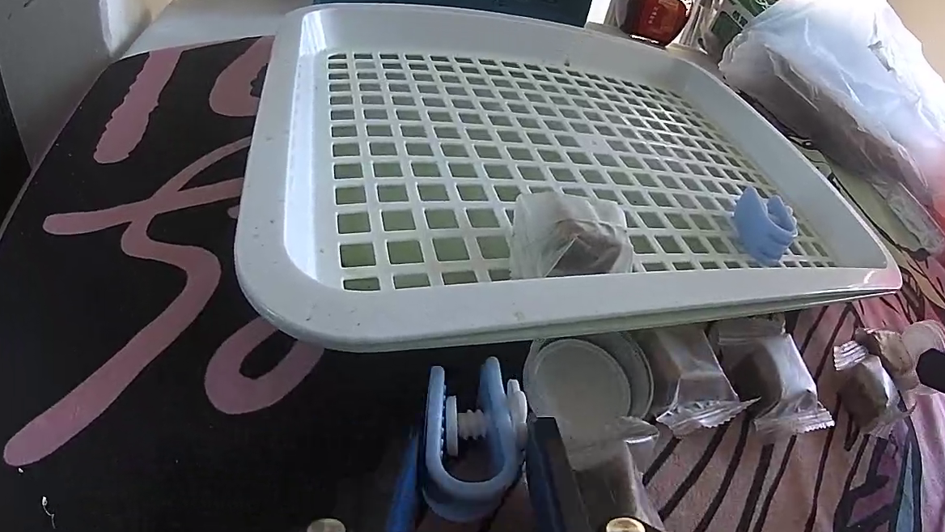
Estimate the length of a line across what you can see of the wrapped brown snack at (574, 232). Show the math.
True size ≈ 4.0 cm
Endpoints: (510, 236), (626, 230)
Size in the image = √((626 - 510)² + (236 - 230)²) = 116 px
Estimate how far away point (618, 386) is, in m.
0.150
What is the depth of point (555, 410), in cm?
14.6
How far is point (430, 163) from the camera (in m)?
0.201
